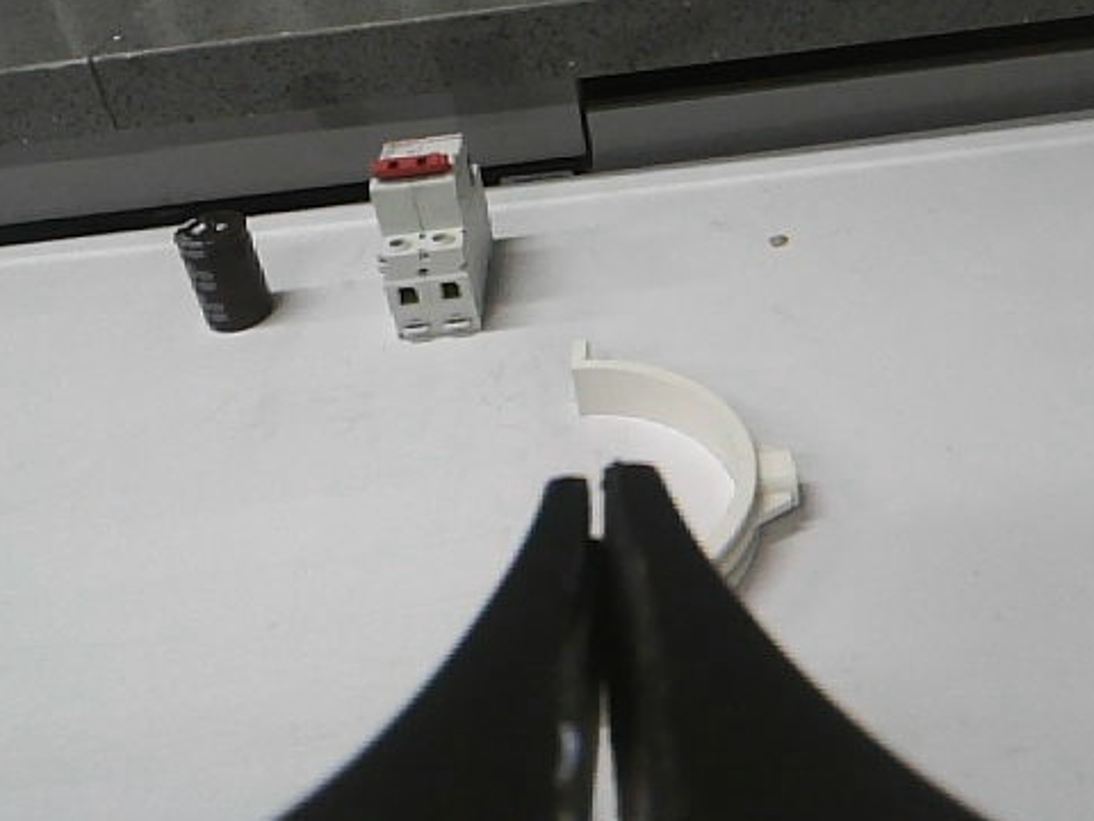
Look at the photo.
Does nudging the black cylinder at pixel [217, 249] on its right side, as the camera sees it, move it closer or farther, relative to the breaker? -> farther
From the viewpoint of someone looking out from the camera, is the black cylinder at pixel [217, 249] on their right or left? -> left
